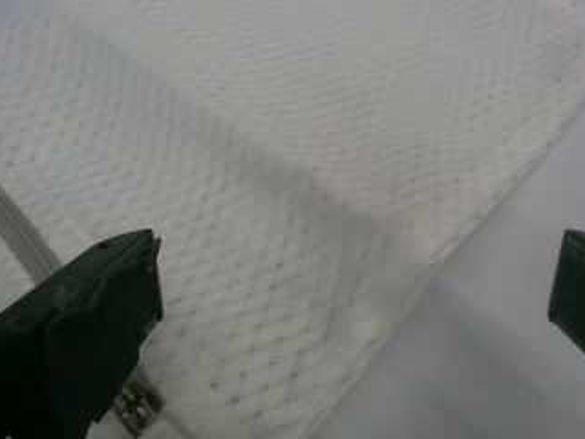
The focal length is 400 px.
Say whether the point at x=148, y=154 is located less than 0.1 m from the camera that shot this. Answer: no
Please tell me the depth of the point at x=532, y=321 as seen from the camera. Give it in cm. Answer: 12 cm
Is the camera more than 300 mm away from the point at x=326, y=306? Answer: no
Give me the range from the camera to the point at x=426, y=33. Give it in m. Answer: 0.17 m
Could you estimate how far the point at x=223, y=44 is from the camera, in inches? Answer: 7 in
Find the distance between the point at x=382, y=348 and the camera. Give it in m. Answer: 0.12 m
